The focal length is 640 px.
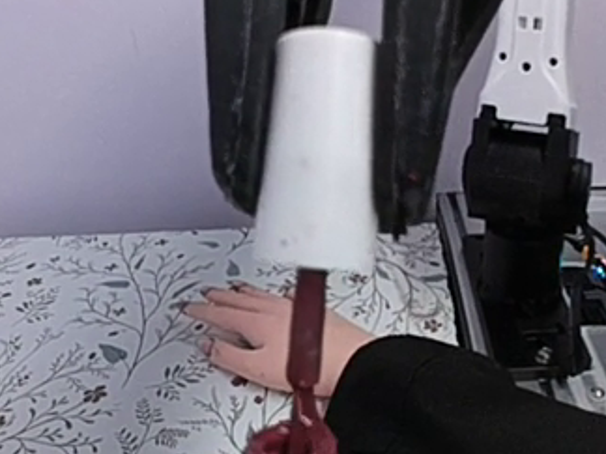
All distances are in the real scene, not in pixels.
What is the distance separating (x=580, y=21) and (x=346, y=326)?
40.0 centimetres

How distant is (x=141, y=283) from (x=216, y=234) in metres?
0.107

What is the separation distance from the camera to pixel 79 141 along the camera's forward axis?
2.259 feet

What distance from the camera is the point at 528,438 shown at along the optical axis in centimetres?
29.1

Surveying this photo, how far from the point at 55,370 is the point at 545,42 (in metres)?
0.418

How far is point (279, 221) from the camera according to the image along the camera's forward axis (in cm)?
7.7

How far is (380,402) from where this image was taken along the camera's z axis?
1.129ft

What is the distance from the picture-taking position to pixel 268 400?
40.8 centimetres

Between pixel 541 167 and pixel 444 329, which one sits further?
pixel 444 329

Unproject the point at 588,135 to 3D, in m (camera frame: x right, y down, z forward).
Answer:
(0.304, -0.099, 0.631)

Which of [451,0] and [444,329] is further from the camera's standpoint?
[444,329]

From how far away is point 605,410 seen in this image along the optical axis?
361mm

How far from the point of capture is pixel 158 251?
0.622m

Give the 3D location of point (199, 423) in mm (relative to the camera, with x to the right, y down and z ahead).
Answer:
(-67, 126, 393)

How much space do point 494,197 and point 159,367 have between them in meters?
0.264

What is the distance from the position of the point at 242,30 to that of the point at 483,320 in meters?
0.413

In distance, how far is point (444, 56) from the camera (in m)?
0.077

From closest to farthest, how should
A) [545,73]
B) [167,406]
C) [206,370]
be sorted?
[545,73] < [167,406] < [206,370]

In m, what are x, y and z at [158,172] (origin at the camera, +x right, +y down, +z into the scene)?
(-0.161, -0.061, 0.697)

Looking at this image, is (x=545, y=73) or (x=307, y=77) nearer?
(x=307, y=77)

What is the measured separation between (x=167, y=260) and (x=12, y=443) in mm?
255

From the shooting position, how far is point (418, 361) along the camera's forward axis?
35.2cm

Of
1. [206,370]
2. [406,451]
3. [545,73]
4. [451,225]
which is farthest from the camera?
[451,225]
